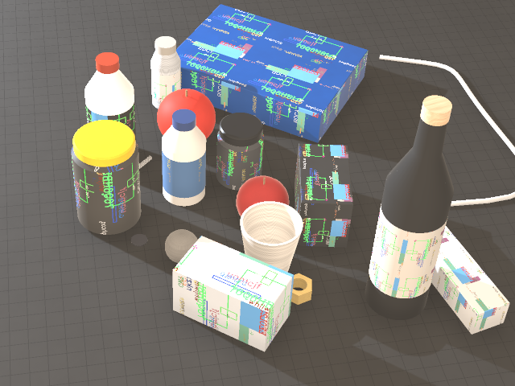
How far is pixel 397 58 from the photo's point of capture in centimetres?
159.4

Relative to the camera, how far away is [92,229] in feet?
4.19

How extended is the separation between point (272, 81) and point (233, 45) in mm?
105

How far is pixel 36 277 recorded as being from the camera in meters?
1.23

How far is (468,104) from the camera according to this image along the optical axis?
1.52 metres

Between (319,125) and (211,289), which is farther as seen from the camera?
(319,125)

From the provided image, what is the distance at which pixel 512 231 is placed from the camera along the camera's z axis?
1.33m

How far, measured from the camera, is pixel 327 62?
58.94 inches

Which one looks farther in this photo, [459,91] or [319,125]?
[459,91]

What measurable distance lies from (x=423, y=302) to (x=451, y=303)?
3.9 centimetres

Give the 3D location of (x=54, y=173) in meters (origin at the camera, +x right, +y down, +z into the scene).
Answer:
(-0.278, -0.027, 1.366)

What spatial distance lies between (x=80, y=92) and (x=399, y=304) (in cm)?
60.6

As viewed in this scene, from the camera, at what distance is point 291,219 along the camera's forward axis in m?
1.23

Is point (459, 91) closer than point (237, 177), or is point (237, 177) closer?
point (237, 177)

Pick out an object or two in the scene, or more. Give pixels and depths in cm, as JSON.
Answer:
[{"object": "nut", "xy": [303, 285], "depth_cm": 122.9}, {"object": "jar", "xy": [106, 177], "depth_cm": 120.9}]

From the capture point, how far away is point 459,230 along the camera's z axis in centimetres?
132.3

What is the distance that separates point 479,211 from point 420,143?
337mm

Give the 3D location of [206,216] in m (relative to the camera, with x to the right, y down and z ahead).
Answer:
(-0.068, 0.031, 1.318)
